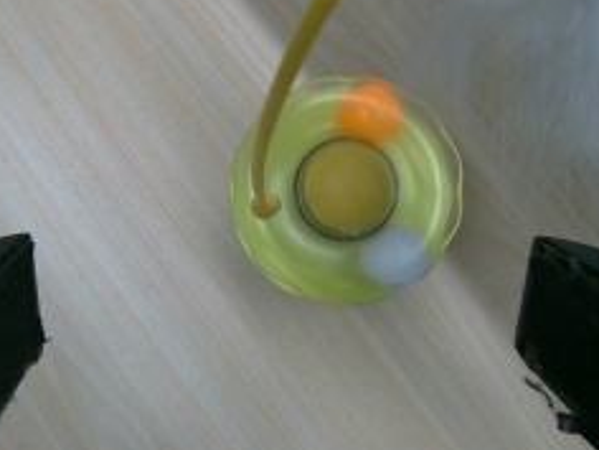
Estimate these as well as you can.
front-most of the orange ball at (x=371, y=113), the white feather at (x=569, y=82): The orange ball.
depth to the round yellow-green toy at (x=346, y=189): 20 centimeters.
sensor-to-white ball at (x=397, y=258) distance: 20 centimeters.
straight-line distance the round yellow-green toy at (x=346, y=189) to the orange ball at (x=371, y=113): 3 centimeters.
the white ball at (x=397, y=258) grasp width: 2 centimeters.
